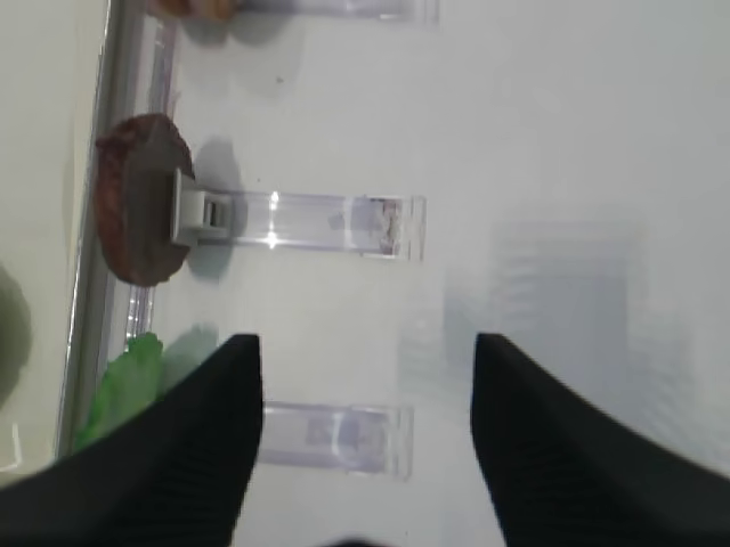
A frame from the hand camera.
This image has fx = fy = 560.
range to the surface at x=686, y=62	333 millimetres
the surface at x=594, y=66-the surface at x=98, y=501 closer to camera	the surface at x=98, y=501
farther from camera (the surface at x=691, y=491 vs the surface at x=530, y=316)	the surface at x=530, y=316
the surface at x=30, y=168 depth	358 millimetres
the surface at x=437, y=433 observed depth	331 millimetres
